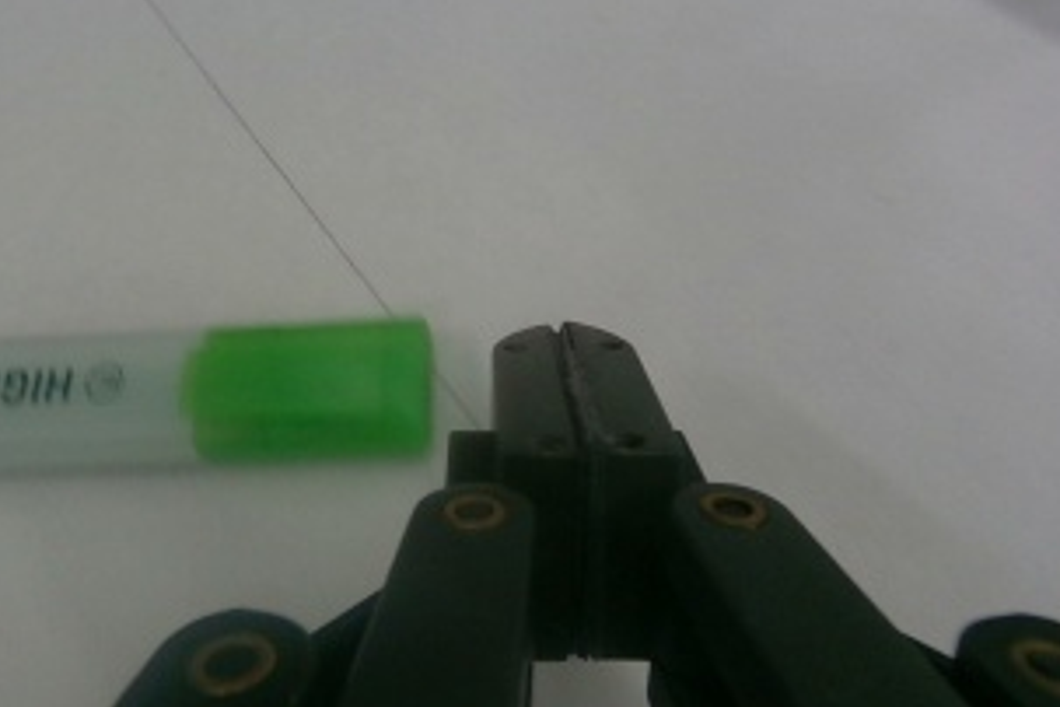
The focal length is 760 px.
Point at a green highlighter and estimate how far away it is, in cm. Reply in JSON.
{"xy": [250, 390], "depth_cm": 12.8}
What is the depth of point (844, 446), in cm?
13.0
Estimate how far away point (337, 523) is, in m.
0.13
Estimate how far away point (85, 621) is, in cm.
13.1
